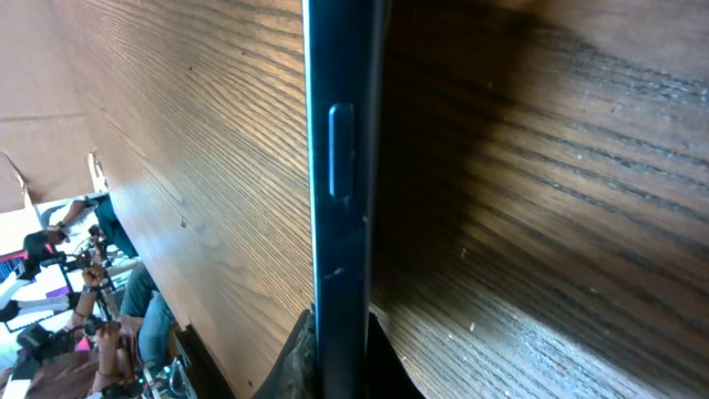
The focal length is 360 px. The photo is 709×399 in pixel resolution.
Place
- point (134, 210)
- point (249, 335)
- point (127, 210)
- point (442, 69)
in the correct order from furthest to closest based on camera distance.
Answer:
point (127, 210) → point (134, 210) → point (249, 335) → point (442, 69)

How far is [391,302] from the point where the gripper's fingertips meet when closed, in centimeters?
3.4

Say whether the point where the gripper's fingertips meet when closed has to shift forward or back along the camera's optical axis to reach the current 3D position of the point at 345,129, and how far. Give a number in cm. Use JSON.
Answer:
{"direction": "back", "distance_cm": 4.0}

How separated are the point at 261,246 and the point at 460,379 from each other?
0.122 m

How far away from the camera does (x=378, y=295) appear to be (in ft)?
0.428

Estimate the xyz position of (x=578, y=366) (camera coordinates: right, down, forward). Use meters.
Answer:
(0.052, 0.039, 0.082)

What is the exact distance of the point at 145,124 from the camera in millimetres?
310

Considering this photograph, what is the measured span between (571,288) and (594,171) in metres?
0.027

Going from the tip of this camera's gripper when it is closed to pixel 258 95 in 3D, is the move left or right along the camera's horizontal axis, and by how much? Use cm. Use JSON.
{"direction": "left", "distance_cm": 3.9}

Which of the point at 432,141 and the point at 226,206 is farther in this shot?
the point at 226,206

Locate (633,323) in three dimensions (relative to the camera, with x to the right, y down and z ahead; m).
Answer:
(0.056, 0.025, 0.071)

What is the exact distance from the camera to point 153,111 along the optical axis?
280 mm

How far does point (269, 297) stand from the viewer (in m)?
0.210

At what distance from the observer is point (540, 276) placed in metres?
0.083

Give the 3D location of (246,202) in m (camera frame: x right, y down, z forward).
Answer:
(-0.056, 0.002, 0.194)

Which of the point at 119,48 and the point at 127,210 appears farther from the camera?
the point at 127,210

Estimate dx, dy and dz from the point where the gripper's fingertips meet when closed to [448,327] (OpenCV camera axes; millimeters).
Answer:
(30, 5, 14)

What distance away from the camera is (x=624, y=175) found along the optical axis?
0.214 ft

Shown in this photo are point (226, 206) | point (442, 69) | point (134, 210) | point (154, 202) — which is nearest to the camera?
point (442, 69)

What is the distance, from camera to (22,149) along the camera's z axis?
607mm

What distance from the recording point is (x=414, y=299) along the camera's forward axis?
11.7cm

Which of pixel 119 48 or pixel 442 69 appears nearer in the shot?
pixel 442 69

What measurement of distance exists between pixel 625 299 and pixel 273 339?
200 millimetres

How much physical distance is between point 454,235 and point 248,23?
0.115 meters

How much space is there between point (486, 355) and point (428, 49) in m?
0.084

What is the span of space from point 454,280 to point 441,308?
0.012 meters

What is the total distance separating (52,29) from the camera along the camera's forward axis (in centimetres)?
58.2
